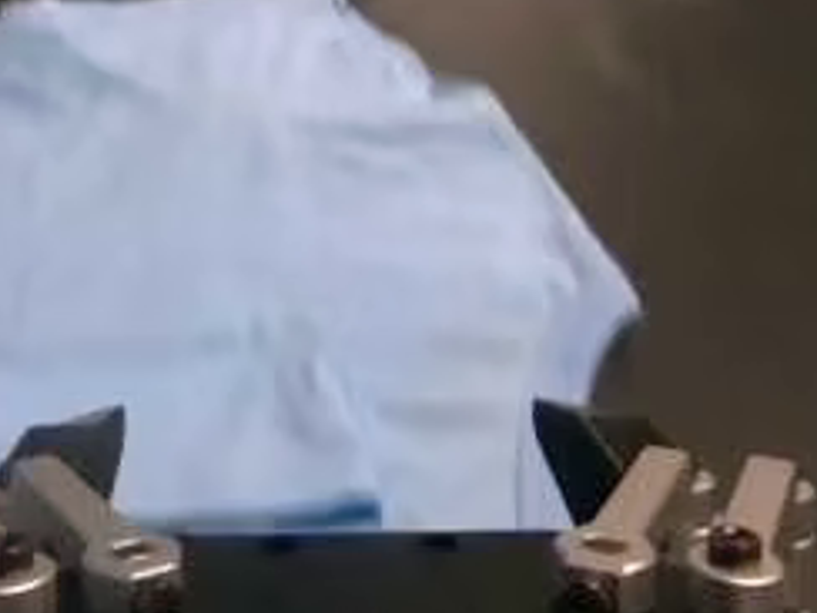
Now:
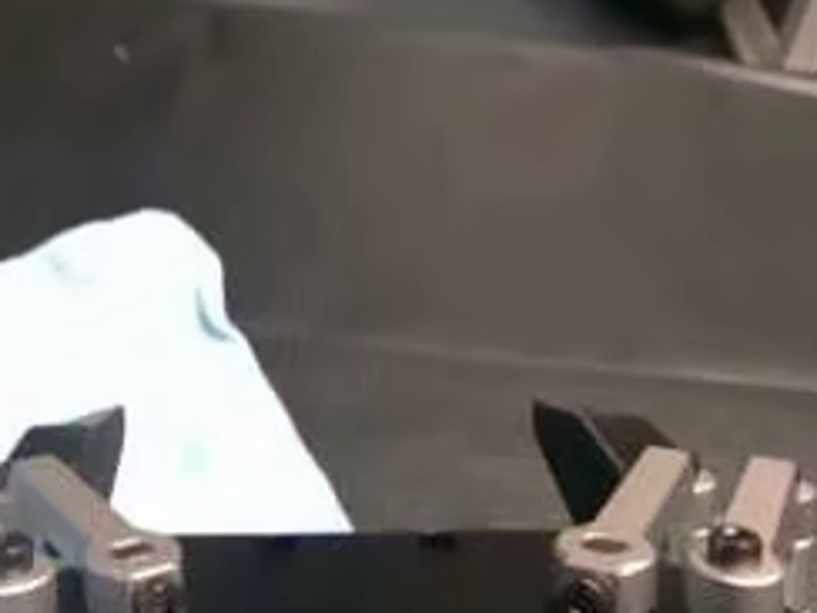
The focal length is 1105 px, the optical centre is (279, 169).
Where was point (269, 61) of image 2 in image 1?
out of view
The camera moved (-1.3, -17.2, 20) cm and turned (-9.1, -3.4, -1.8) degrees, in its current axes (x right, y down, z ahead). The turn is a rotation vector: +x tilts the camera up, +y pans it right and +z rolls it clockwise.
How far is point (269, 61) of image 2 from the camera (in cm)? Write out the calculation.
Match in image 1: out of view, so can't triangulate
Estimated depth: about 36.2 cm
